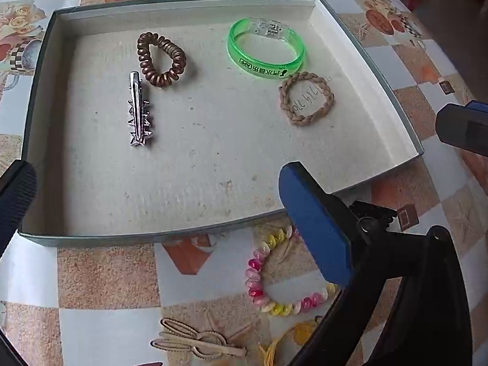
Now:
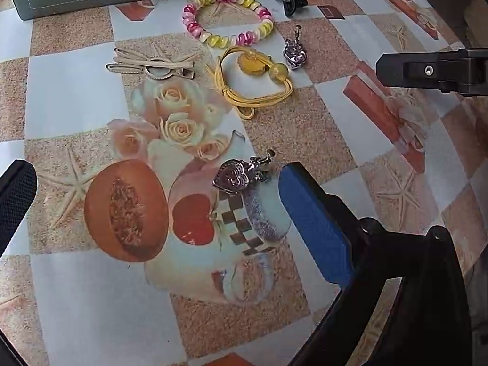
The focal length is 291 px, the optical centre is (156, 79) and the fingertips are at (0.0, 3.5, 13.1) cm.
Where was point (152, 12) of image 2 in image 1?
[209, 260]
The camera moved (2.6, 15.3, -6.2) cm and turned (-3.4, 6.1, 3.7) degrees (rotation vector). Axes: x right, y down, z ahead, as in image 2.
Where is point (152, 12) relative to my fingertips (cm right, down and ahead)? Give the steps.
In image 1: (209, 260)
Lens distortion: too large to triangulate
Estimated depth: about 22.5 cm
Right of the camera = (x - centre x) * depth / focal length = (152 - 156) * 22.5 / 291 = -0.3 cm
Down from the camera = (y - centre y) * depth / focal length = (12 - 79) * 22.5 / 291 = -5.2 cm
From the fingertips = (right, down, depth) - fingertips = (-0.3, -5.2, 22.5) - (0.0, 3.5, 13.1) = (-0.3, -8.7, 9.4) cm
Between the fingers? no
